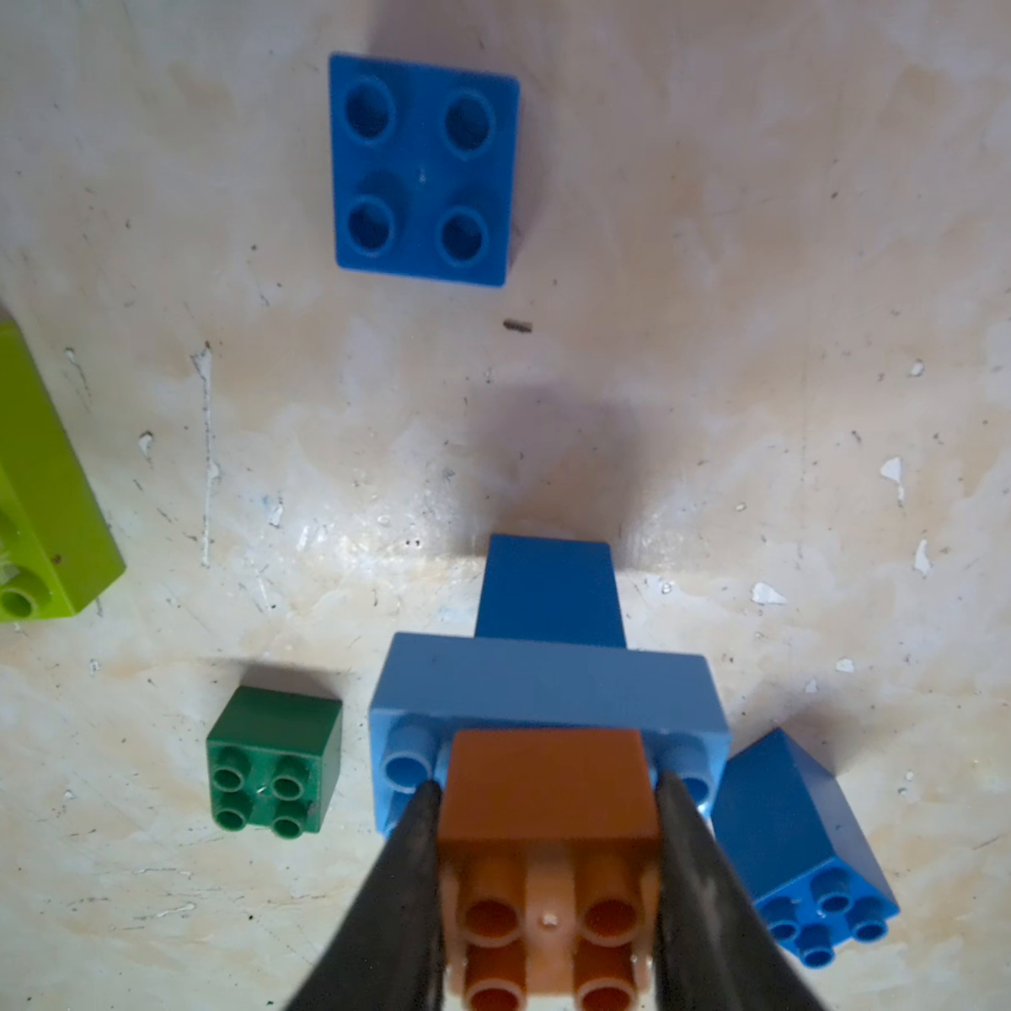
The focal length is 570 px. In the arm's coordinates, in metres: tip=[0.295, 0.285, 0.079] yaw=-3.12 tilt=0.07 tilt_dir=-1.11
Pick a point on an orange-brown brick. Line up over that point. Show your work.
Orange-brown brick: at (544, 920)
Spot straight below the gripper: (546, 809)
Error right in the picture: about 0.001 m
Error up in the picture: about 0.001 m
Picture right, in the arm's axes = (cos(yaw), sin(yaw)) = (cos(-3.12), sin(-3.12)) = (-1.000, -0.022)
Picture up, in the arm's axes = (-sin(yaw), cos(yaw)) = (0.022, -1.000)
Move = error right * picture right + error up * picture up = 0.001 * (-1.000, -0.022) + 0.001 * (0.022, -1.000) = (-0.001, -0.001) m
Goal = tip + move = (0.295, 0.285) + (-0.001, -0.001) = (0.294, 0.284) m
Length of the move = sqrt((-0.001)^2 + (-0.001)^2) = 0.001 m
Lined up already (within 0.02 m)? 0.001 < 0.02, so yes
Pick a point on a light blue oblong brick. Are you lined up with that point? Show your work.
Light blue oblong brick: at (544, 680)
Spot straight below the gripper: (546, 809)
Error right in the picture: about -0.001 m
Error up in the picture: about 0.012 m
Picture right, in the arm's axes = (cos(yaw), sin(yaw)) = (cos(-3.12), sin(-3.12)) = (-1.000, -0.022)
Picture up, in the arm's axes = (-sin(yaw), cos(yaw)) = (0.022, -1.000)
Move = error right * picture right + error up * picture up = -0.001 * (-1.000, -0.022) + 0.012 * (0.022, -1.000) = (0.001, -0.012) m
Goal = tip + move = (0.295, 0.285) + (0.001, -0.012) = (0.296, 0.273) m
Length of the move = sqrt(0.001^2 + (-0.012)^2) = 0.012 m
Lined up (within 0.02 m)? 0.012 < 0.02, so yes
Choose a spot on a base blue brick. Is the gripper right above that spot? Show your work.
Base blue brick: at (549, 587)
Spot straight below the gripper: (546, 809)
Error right in the picture: about -0.001 m
Error up in the picture: about 0.011 m
Picture right, in the arm's axes = (cos(yaw), sin(yaw)) = (cos(-3.12), sin(-3.12)) = (-1.000, -0.022)
Picture up, in the arm's axes = (-sin(yaw), cos(yaw)) = (0.022, -1.000)
Move = error right * picture right + error up * picture up = -0.001 * (-1.000, -0.022) + 0.011 * (0.022, -1.000) = (0.001, -0.011) m
Goal = tip + move = (0.295, 0.285) + (0.001, -0.011) = (0.296, 0.274) m
Length of the move = sqrt(0.001^2 + (-0.011)^2) = 0.011 m
Lined up (within 0.02 m)? 0.011 < 0.02, so yes
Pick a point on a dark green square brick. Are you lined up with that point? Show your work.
Dark green square brick: at (273, 758)
Spot straight below the gripper: (546, 809)
Error right in the picture: about -0.077 m
Error up in the picture: about -0.042 m (measured in the arm's xy plane; from this camera angle, the point appears above the landing spot)
Picture right, in the arm's axes = (cos(yaw), sin(yaw)) = (cos(-3.12), sin(-3.12)) = (-1.000, -0.022)
Picture up, in the arm's axes = (-sin(yaw), cos(yaw)) = (0.022, -1.000)
Move = error right * picture right + error up * picture up = -0.077 * (-1.000, -0.022) + (-0.042) * (0.022, -1.000) = (0.076, 0.044) m
Goal = tip + move = (0.295, 0.285) + (0.076, 0.044) = (0.371, 0.329) m
Length of the move = sqrt(0.076^2 + 0.044^2) = 0.088 m
Lined up (within 0.02 m)? 0.088 >= 0.02, so no
